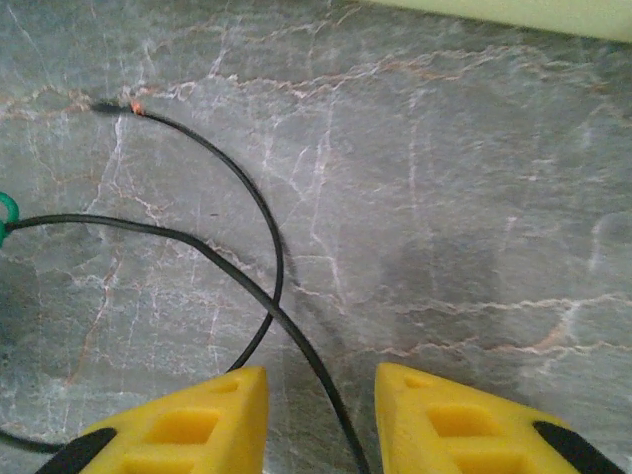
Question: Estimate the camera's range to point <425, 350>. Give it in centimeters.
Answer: About 9 cm.

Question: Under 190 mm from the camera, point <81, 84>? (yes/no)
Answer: Yes.

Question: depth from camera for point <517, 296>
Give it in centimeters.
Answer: About 9 cm.

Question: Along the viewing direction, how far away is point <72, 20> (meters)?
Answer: About 0.14 m.

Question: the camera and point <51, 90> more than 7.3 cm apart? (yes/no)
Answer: Yes.

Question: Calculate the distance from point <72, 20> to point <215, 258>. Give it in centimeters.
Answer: About 10 cm.

